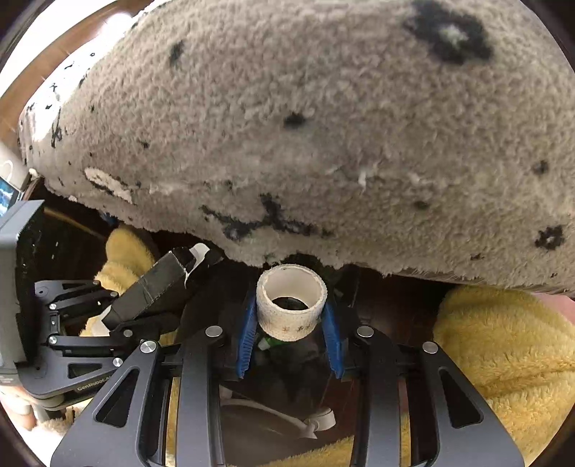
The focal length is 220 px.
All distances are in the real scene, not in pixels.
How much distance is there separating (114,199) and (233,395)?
0.391 metres

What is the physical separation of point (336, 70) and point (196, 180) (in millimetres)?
104

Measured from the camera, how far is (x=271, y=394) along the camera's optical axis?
32.9cm

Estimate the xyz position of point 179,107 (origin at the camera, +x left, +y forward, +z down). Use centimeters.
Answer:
(4.9, 8.0, -5.8)

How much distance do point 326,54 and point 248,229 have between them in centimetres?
13.2

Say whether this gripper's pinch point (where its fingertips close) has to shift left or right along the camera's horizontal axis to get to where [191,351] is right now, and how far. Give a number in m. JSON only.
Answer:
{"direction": "left", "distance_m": 0.034}

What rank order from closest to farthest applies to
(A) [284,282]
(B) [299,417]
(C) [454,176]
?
(C) [454,176] → (A) [284,282] → (B) [299,417]

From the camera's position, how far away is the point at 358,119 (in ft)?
0.211

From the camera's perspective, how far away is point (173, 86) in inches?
2.77

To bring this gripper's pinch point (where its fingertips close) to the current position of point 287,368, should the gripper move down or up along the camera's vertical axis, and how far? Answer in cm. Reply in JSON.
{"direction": "down", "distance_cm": 20.5}

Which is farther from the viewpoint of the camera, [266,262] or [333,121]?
[266,262]

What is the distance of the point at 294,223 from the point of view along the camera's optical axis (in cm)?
13.8

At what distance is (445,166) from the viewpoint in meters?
0.064

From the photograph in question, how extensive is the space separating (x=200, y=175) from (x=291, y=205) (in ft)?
0.186

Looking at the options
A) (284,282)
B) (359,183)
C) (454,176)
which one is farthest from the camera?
(284,282)

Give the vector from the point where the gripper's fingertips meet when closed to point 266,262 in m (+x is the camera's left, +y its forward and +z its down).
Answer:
(0.019, 0.074, -0.012)

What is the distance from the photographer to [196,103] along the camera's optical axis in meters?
0.077

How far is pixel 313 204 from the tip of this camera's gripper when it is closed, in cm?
5.6

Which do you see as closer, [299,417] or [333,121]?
[333,121]

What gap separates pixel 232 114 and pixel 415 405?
12.7cm

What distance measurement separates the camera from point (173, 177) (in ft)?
0.430

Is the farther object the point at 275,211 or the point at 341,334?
the point at 275,211

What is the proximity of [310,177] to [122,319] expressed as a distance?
166 mm

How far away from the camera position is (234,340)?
77 mm

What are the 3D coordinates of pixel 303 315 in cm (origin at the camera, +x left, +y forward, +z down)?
(-0.7, 9.3, 3.5)

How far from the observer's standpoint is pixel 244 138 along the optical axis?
0.286 feet

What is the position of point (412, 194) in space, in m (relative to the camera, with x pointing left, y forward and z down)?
(-0.053, 0.082, -0.018)
